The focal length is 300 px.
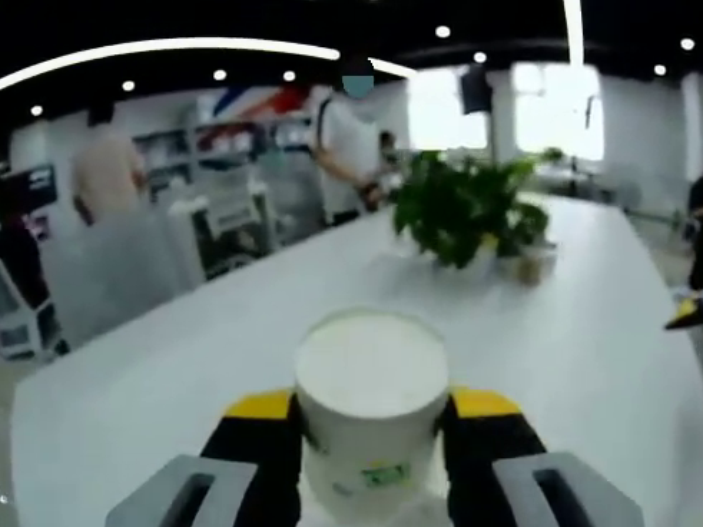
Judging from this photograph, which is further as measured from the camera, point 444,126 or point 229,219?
point 444,126

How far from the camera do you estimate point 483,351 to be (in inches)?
17.90

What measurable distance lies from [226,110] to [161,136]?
1.30 metres

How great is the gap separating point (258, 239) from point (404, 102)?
4.53 metres

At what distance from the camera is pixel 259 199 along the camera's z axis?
267.9 cm

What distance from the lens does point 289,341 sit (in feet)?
1.78

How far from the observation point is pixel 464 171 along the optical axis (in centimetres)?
60.3

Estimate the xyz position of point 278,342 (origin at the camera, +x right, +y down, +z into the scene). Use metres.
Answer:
(-0.136, 0.147, 0.543)

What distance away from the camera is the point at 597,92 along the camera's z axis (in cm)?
315.5

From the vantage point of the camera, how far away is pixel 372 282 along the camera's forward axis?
0.73m

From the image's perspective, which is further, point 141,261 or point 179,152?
point 179,152

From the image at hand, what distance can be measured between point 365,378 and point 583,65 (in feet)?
19.32

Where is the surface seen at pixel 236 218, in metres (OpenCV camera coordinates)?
(-1.021, -0.398, 2.561)

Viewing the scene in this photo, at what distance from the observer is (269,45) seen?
295.8 centimetres

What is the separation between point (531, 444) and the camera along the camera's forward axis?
6.1cm

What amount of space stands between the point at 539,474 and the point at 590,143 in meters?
5.64

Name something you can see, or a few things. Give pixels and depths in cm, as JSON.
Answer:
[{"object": "white paper cup", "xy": [372, 403], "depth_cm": 7.8}, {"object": "white table", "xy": [161, 395], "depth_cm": 40.7}, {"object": "leafy potted plant", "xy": [468, 202], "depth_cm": 53.0}]

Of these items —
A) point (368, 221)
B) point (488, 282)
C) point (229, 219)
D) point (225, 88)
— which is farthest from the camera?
point (225, 88)
